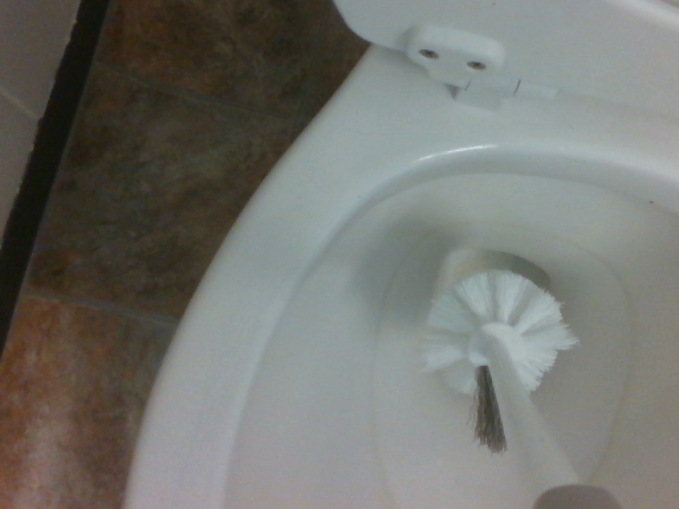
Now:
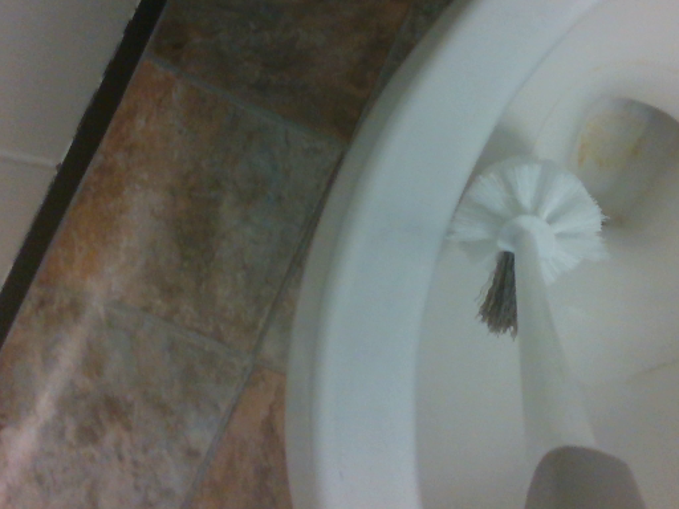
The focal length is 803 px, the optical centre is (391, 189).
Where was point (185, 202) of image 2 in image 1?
[90, 424]
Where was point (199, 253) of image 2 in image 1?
[113, 474]
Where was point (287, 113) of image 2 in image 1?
[179, 312]
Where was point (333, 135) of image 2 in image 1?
hidden
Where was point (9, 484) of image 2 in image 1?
out of view
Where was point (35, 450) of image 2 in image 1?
out of view
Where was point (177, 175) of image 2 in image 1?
[78, 399]
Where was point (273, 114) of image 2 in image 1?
[166, 316]
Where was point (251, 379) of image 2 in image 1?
out of view
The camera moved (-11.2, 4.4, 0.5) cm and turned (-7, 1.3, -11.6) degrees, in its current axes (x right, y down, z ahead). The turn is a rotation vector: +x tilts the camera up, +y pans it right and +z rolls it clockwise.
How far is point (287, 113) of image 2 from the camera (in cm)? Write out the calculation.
Match in image 1: (179, 312)
Lens distortion: small
Corrected for the turn = (179, 312) rotated by (7, -1.3, 11.6) degrees = (151, 167)
Disparity in x = 151 − 287 = -136 px
Pixels from centre = 151 − 391 = -240 px
Depth = (focal length × move right − pixels from centre × move ahead) ÷ disparity = (803 × (-11.2) − (-240) × 0.5) ÷ (-136) = (-8993.6 − (-120)) ÷ (-136) = -8873.6 ÷ (-136) = 65.2 cm
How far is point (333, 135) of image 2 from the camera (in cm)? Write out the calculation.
Match in image 1: hidden, so can't triangulate
Depth ≈ 66.2 cm
